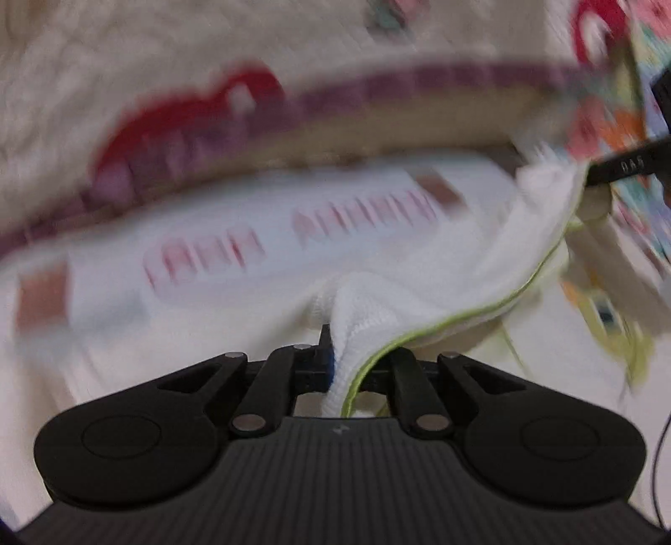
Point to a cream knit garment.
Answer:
[461, 268]

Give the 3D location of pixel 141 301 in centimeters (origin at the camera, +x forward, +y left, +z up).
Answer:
(17.6, 13.2, -1.6)

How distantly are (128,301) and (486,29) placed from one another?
373 mm

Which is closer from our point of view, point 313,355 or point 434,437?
point 434,437

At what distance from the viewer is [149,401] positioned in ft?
0.203

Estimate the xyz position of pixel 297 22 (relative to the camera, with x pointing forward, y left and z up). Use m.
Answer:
(0.176, 0.033, 0.193)

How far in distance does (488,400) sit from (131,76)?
28.9 cm

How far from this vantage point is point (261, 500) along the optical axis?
0.041 meters

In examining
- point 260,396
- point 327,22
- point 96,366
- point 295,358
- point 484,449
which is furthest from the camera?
point 327,22

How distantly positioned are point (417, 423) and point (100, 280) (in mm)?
219

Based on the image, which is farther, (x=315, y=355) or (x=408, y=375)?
(x=315, y=355)

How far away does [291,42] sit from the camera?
0.189 meters

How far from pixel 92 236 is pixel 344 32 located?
0.852 ft

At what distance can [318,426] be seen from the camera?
2.52 inches

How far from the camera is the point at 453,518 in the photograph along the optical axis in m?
0.037

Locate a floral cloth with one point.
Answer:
(608, 122)

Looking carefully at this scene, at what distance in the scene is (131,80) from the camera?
0.542 ft

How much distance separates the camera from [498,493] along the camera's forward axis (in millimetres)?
40

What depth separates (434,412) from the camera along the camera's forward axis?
67mm
